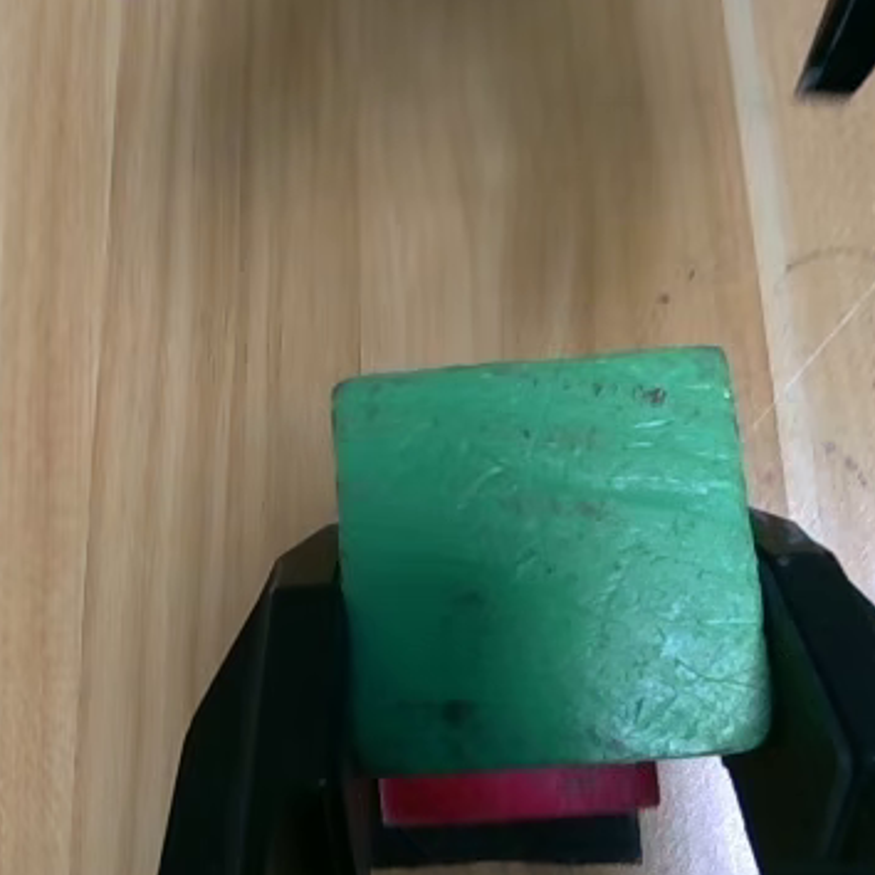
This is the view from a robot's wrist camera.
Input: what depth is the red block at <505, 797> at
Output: 4.0 in
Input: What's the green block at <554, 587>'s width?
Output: 1.6 in
